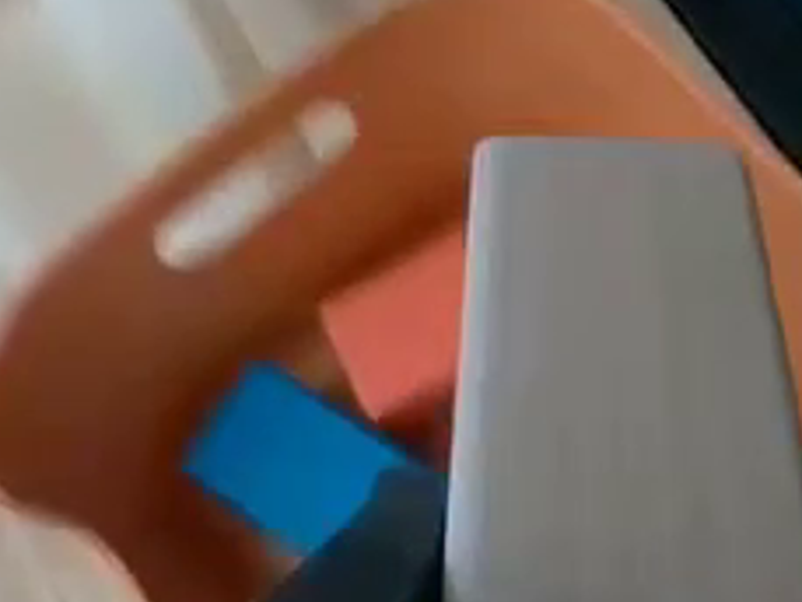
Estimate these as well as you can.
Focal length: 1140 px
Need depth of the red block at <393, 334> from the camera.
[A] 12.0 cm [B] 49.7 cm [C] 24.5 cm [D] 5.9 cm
C
